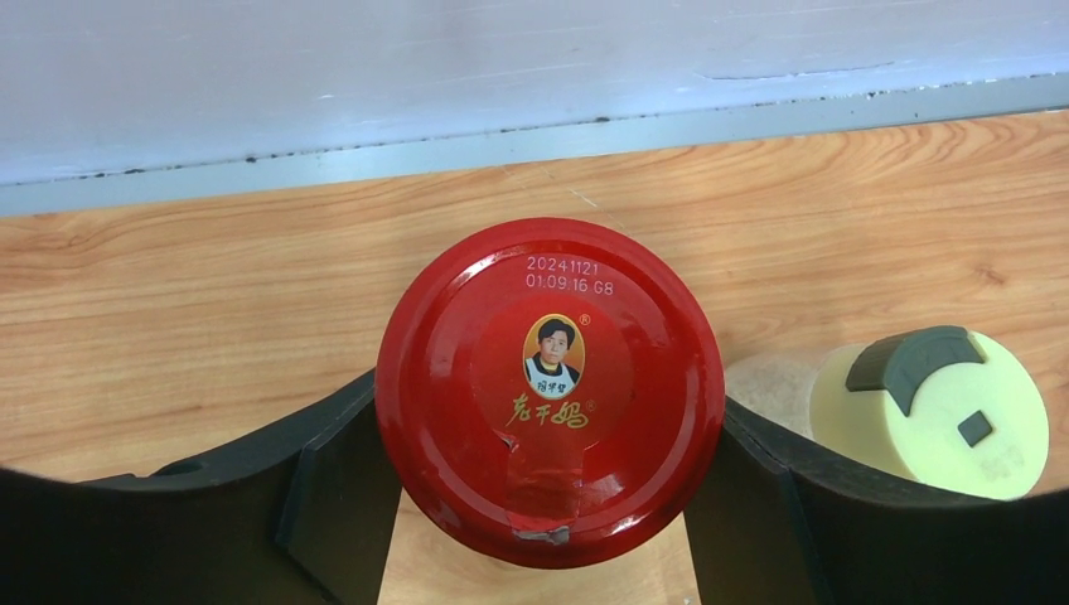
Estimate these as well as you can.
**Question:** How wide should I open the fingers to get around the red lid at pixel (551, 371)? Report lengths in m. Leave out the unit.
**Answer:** 0.064

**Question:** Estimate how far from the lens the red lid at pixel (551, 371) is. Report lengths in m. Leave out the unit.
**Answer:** 0.099

